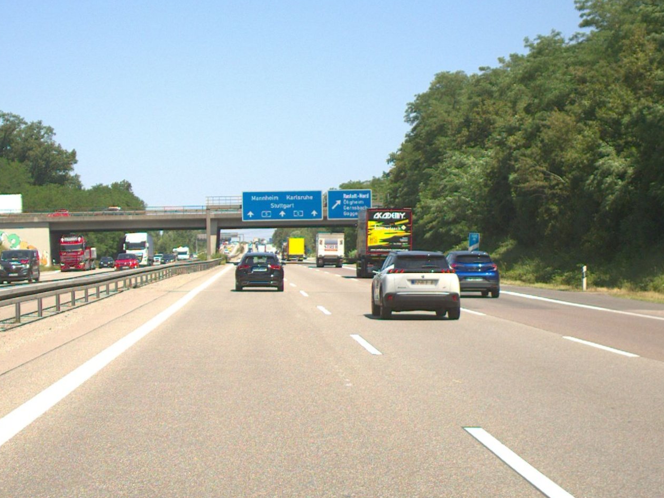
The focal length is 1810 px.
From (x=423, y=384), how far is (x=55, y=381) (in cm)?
416

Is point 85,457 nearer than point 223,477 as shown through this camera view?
No

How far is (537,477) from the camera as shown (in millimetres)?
12291

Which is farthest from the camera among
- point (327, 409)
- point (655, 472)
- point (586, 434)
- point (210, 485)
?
point (327, 409)

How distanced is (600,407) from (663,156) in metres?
60.7

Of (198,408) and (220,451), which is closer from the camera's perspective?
(220,451)

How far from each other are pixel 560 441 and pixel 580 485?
269cm

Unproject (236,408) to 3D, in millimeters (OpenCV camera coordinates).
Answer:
(-907, 1514, 17245)

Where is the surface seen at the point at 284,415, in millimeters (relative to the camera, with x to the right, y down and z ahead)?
(-435, 1525, 16661)

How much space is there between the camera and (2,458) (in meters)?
13.1

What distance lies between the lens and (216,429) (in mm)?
15303

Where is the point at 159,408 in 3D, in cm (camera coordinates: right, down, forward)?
(-165, 152, 1730)

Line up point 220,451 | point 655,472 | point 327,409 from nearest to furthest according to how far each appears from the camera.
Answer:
point 655,472
point 220,451
point 327,409

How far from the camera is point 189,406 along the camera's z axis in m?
17.5

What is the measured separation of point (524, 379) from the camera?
2166 centimetres

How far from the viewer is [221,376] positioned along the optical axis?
2167 cm

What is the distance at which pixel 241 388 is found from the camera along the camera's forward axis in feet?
65.3

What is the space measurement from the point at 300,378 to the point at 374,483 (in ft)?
30.5

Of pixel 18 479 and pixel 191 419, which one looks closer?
pixel 18 479

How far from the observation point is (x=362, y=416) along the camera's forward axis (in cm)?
1660

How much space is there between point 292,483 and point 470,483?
117cm

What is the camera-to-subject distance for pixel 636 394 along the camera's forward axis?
19552 millimetres

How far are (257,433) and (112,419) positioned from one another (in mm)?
1633
